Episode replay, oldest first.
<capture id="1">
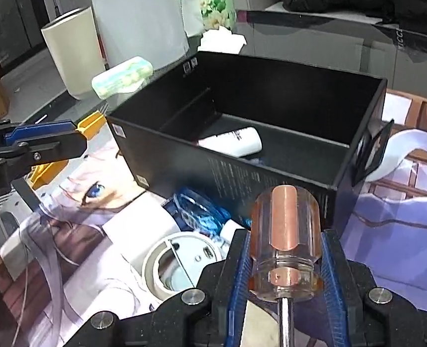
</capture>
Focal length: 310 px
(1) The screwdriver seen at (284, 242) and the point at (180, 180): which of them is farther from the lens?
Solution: The point at (180, 180).
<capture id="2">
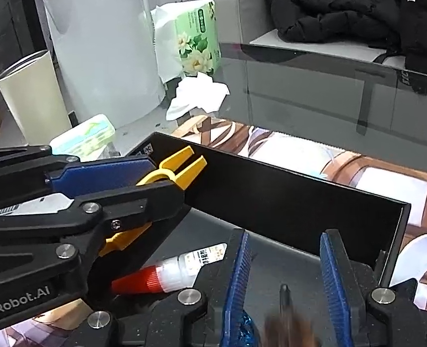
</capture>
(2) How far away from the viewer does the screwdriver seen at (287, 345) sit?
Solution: 156 millimeters.
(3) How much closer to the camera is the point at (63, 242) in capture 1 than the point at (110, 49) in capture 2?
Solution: 111 millimeters.
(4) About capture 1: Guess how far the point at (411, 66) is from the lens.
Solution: 338 millimeters.
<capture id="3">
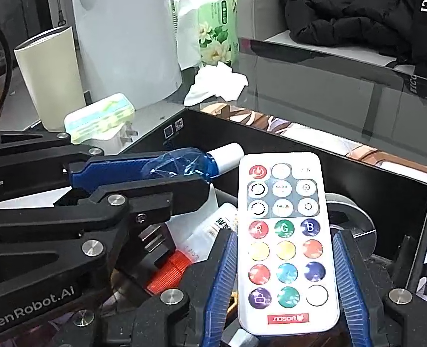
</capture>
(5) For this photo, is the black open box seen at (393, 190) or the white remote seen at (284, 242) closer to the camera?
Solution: The white remote.
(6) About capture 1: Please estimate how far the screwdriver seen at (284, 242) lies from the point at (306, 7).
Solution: 876 millimeters.
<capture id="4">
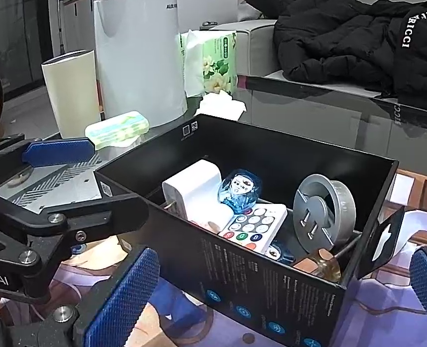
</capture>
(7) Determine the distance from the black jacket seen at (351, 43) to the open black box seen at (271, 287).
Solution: 853 millimeters.
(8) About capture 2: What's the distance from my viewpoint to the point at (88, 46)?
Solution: 337 millimeters.
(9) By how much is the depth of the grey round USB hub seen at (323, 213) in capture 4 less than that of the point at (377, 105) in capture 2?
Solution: 136 millimeters.
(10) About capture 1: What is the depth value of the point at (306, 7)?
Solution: 775 millimeters.
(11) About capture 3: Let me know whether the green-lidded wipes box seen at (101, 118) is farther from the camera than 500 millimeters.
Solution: Nope.
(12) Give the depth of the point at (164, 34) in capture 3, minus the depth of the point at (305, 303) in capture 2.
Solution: 209 millimeters.
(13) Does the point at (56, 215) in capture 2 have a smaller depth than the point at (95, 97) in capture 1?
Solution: Yep.
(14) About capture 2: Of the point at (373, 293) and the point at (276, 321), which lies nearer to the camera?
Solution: The point at (373, 293).
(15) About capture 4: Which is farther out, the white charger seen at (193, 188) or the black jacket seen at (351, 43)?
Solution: The black jacket.
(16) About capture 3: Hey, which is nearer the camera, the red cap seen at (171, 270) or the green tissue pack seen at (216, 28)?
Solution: The red cap.
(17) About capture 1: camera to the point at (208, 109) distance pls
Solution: 309 millimeters.
